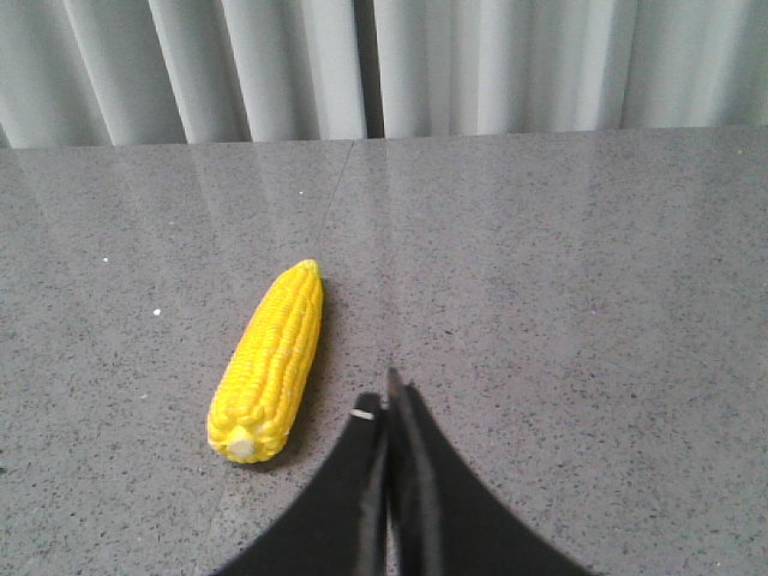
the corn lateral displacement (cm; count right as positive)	-6.8
